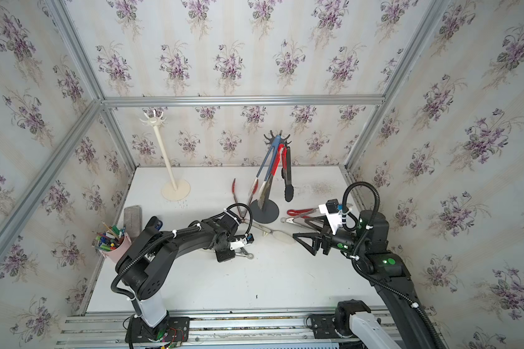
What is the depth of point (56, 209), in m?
0.741
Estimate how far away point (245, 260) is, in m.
0.899
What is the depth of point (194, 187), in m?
1.139
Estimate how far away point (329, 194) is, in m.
1.122
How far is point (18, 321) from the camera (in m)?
0.609
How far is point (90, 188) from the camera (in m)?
0.917
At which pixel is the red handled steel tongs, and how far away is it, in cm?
(266, 185), 84.2 cm
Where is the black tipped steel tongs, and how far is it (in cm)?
(287, 173), 80.4 cm
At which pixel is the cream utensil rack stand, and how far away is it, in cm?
(174, 190), 112.0 cm
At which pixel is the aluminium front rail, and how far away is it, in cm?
(286, 328), 76.3 cm
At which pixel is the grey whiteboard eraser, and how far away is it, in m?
(133, 219), 0.983 m
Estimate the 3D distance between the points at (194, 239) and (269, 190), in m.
0.458
